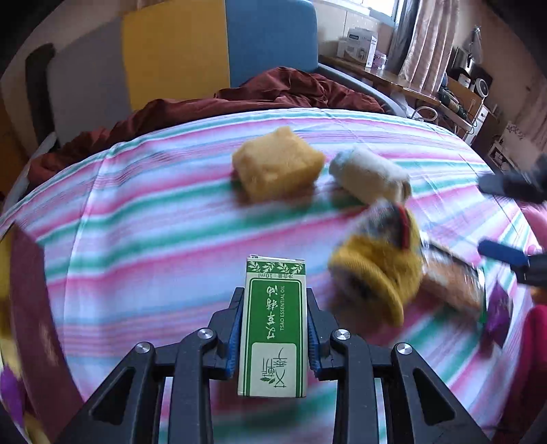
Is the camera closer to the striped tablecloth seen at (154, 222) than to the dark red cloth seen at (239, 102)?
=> yes
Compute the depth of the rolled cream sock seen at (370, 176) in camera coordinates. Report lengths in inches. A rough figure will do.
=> The range from the camera to the rolled cream sock seen at (370, 176) is 6 in.
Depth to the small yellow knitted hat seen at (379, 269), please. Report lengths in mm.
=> The estimated depth of the small yellow knitted hat seen at (379, 269) from the camera is 106 mm.
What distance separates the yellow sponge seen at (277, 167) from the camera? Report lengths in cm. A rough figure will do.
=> In camera coordinates, the yellow sponge seen at (277, 167) has a depth of 16 cm.
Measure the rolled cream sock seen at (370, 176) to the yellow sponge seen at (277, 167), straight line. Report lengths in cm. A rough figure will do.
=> In the real scene, the rolled cream sock seen at (370, 176) and the yellow sponge seen at (277, 167) are separated by 8 cm, point to point.
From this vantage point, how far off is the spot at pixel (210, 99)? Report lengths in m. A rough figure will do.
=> The distance from the camera to the spot at pixel (210, 99) is 0.27 m.
